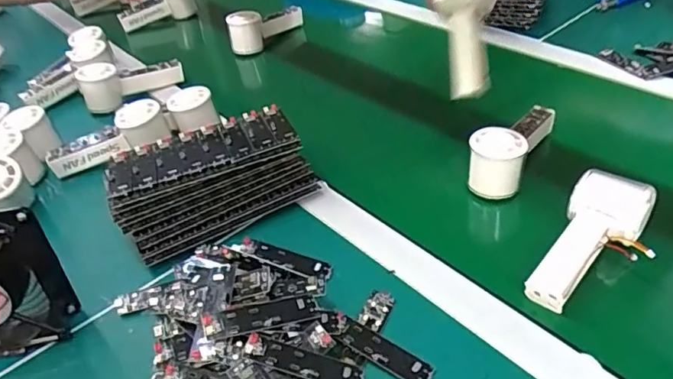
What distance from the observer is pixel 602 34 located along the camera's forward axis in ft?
2.879

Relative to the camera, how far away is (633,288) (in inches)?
20.28

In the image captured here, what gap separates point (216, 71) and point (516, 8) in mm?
700

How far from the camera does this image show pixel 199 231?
0.543m

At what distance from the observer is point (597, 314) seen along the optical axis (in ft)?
1.527

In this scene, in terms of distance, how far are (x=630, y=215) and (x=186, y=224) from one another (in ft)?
1.386

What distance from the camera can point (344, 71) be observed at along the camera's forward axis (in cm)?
99.2

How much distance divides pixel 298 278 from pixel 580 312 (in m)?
0.246

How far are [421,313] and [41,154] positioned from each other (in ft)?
1.779

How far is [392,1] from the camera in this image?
1054 millimetres

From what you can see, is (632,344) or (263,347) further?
(632,344)

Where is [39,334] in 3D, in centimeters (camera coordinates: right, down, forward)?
(-26.4, 12.9, 47.0)

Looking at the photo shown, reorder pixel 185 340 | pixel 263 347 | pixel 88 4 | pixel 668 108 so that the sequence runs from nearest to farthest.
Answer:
pixel 263 347, pixel 185 340, pixel 668 108, pixel 88 4

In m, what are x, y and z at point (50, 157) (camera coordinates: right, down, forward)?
(-0.366, -0.040, 0.680)

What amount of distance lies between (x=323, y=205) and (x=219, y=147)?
0.424 feet

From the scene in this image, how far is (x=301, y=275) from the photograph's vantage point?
47.3 cm

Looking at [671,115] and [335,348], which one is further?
[671,115]

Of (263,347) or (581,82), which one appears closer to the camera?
(263,347)

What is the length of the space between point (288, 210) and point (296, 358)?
0.202m

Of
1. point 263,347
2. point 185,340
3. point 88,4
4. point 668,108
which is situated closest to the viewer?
point 263,347

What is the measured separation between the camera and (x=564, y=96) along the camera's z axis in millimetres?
1130

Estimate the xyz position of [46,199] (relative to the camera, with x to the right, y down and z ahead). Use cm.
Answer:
(-36.8, 1.3, 67.2)

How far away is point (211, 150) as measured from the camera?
1.866 ft
